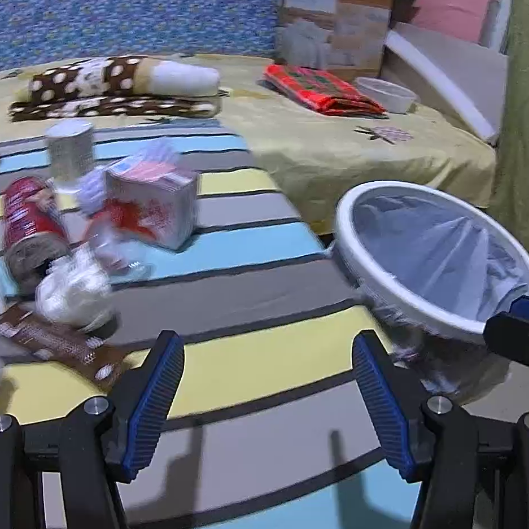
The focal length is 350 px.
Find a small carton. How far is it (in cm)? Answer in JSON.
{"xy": [156, 201], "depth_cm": 23.8}
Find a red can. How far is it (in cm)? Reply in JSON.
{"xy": [32, 223], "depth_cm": 18.2}
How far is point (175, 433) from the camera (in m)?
0.151
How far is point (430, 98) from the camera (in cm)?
114.0
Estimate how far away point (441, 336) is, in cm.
23.6
